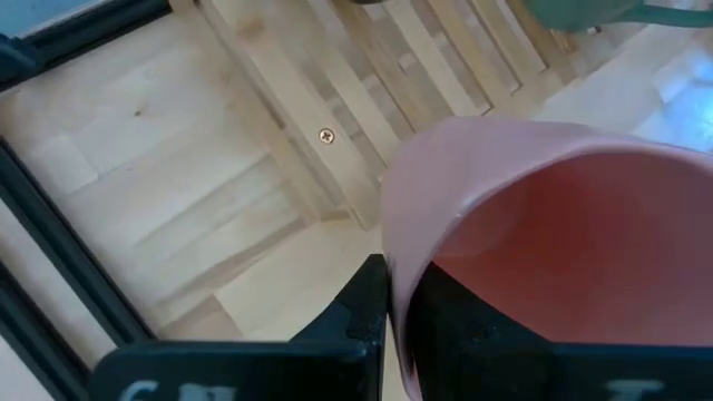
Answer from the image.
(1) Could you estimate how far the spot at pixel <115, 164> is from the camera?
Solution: Roughly 0.323 m.
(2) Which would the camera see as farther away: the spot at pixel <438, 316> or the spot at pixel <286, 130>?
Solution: The spot at pixel <286, 130>.
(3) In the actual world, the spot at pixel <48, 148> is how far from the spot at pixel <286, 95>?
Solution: Roughly 0.255 m.
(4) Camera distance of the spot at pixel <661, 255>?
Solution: Roughly 0.116 m.
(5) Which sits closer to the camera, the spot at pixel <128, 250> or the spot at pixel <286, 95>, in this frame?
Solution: The spot at pixel <286, 95>.
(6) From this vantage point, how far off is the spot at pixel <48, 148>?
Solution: Roughly 0.309 m.
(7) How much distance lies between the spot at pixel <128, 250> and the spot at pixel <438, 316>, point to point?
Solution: Roughly 0.335 m.
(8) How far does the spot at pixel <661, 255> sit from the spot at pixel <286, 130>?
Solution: Roughly 0.316 m.
